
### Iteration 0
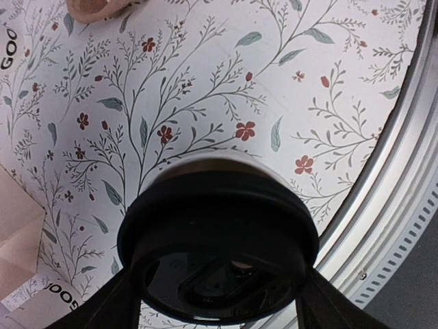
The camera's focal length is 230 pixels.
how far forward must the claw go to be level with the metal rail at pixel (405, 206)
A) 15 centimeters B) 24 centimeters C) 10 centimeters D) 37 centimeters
C
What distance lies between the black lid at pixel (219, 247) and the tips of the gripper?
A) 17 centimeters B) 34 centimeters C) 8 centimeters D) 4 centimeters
D
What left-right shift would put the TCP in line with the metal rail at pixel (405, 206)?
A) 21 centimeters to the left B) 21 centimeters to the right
B

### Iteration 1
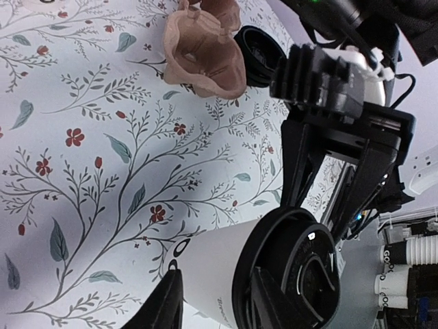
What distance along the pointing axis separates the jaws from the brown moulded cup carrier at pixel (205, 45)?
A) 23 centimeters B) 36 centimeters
A

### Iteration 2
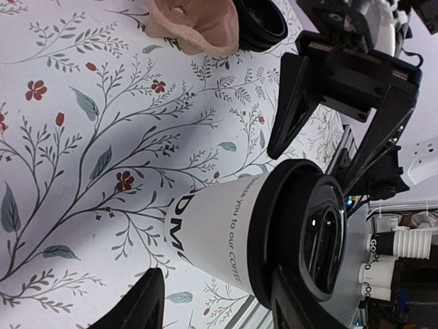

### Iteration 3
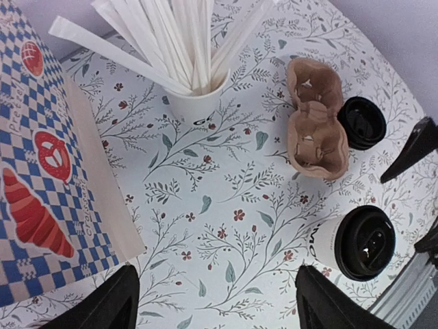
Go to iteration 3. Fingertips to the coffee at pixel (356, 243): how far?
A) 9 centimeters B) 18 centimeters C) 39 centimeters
B
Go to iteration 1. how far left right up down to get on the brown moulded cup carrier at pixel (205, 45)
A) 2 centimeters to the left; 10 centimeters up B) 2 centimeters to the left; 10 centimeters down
A
